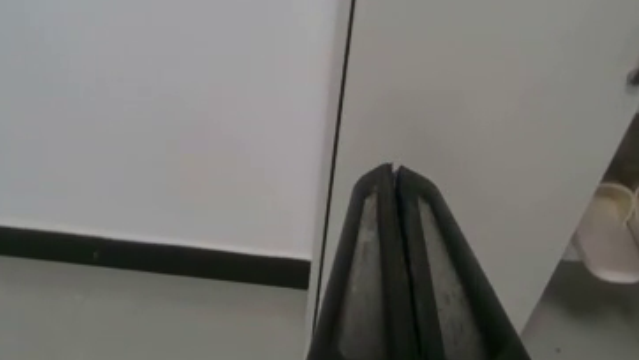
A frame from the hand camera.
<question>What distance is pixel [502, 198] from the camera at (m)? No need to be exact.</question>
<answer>0.51 metres.</answer>
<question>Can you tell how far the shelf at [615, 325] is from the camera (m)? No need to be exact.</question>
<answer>0.84 metres.</answer>
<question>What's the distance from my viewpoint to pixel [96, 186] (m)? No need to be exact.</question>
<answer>0.91 metres.</answer>
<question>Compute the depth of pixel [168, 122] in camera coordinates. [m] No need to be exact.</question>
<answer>0.83 metres.</answer>
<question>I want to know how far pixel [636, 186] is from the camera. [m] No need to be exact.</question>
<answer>0.70 metres.</answer>
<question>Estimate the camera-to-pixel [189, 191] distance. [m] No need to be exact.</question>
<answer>0.90 metres.</answer>
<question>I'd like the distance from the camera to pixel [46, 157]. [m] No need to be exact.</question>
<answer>0.88 metres.</answer>
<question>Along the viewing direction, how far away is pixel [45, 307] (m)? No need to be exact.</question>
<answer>0.95 metres.</answer>
